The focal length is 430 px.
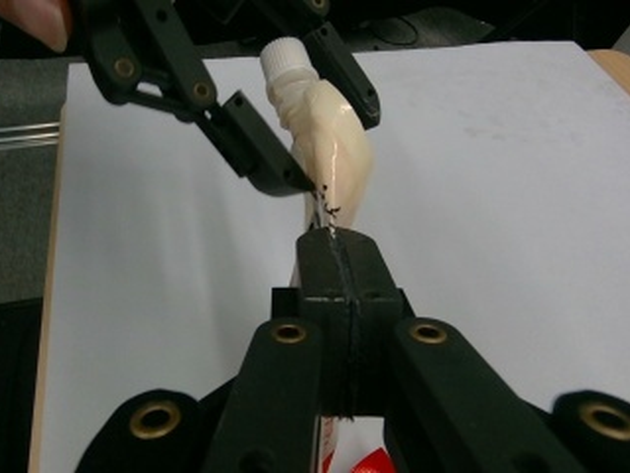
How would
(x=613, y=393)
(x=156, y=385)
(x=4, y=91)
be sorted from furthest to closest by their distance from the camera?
(x=4, y=91) → (x=613, y=393) → (x=156, y=385)

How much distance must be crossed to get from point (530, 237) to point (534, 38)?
1311 mm

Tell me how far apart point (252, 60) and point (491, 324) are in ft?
0.977

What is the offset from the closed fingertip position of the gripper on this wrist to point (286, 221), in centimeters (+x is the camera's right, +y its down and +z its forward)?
(-2.3, -1.8, 17.4)

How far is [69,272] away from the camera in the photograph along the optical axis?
0.247m

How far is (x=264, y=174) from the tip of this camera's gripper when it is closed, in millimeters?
48

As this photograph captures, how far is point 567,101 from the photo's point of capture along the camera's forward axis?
402 millimetres

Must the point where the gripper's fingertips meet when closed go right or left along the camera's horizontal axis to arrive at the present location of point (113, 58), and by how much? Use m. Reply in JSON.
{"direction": "left", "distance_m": 0.061}

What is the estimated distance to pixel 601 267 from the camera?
29.5 cm

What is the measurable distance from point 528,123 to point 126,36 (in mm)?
349

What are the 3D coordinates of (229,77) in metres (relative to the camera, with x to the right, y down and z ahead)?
(-0.075, -0.139, 0.370)

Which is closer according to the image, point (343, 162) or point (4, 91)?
point (343, 162)

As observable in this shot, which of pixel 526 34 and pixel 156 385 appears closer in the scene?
pixel 156 385

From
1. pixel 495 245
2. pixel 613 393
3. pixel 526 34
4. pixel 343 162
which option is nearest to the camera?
pixel 343 162

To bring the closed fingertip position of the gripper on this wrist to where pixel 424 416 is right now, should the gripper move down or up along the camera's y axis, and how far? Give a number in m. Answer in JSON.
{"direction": "down", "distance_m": 0.016}

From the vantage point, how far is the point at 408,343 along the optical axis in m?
0.069

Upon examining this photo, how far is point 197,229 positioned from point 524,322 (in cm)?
21.1

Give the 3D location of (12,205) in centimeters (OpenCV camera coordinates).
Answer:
(-71.2, -7.2, 96.5)

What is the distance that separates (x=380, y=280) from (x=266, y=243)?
0.198 m

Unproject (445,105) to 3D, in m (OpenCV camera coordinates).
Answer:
(0.114, -0.115, 0.379)

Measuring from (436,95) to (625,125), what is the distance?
16.9 cm

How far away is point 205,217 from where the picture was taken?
0.923 ft

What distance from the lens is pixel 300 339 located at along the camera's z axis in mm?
69

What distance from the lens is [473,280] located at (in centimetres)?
27.7

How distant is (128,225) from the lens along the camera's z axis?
27.0cm

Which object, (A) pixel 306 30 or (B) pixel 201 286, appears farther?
(B) pixel 201 286

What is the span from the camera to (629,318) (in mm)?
273
